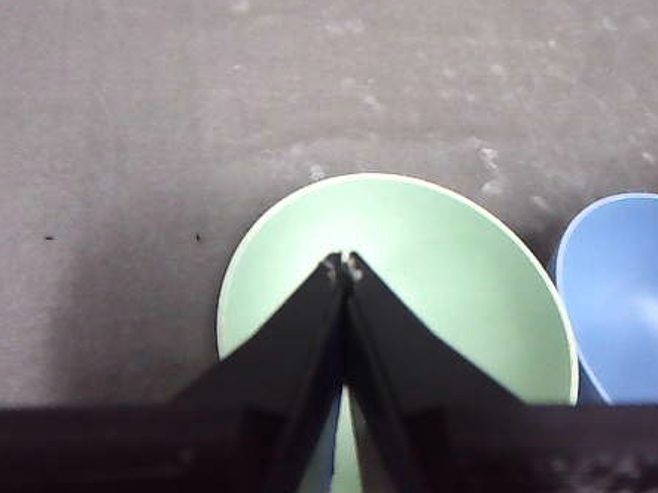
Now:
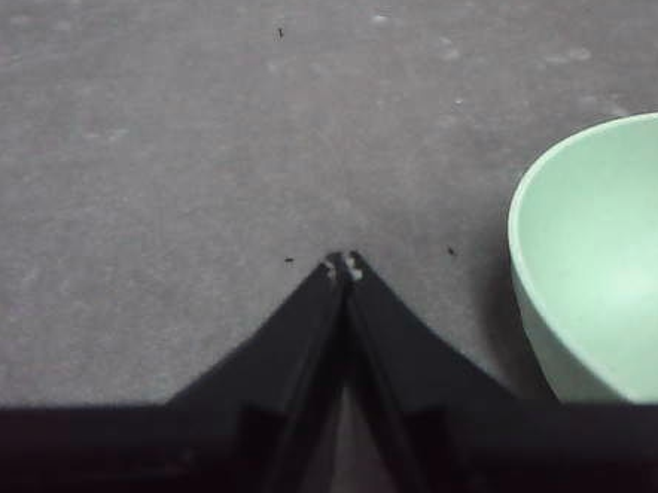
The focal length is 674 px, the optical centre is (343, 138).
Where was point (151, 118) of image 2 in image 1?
out of view
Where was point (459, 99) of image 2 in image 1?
[237, 64]
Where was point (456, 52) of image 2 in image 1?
[246, 4]
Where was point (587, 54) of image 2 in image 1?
[361, 27]
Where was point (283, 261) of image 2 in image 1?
[44, 239]
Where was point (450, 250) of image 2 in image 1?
[197, 237]
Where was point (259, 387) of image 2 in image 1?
on the gripper
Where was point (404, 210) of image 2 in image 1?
[164, 190]
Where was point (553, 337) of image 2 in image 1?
hidden
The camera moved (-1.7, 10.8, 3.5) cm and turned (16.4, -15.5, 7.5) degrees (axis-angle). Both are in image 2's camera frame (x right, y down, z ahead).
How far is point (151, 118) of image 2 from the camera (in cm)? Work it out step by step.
Match in image 1: out of view, so can't triangulate
Depth ~ 41.7 cm
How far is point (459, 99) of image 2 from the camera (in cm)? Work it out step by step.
Match in image 1: (237, 64)
Lens distortion: small
With the camera's turn undone = (237, 64) rotated by (-16.4, 15.5, -7.5) degrees = (425, 261)
Disparity in y = 261 - 99 = 162 px
Pixels from centre = 261 - 138 = 123 px
Depth = (focal length * move down - pixels from centre * move ahead) / disparity = (674 * 10.8 - 123 * 3.5) / 162 = (7279.2 - 430.5) / 162 = 6848.7 / 162 = 42.3 cm
